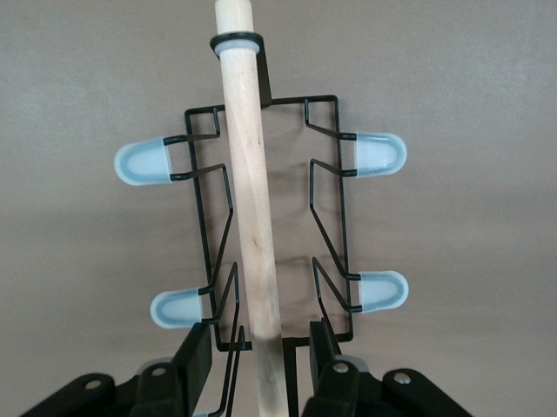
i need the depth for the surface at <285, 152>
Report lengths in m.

Looks like 0.298 m.

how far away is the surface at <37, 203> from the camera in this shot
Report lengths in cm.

Roughly 30.6 cm from the viewpoint.

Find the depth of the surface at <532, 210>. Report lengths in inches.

The depth is 12.1 in.

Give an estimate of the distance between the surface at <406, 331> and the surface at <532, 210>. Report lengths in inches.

Just about 6.4 in.

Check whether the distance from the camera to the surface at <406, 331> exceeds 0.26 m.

Yes

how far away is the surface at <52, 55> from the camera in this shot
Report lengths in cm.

Estimated at 28.4 cm.

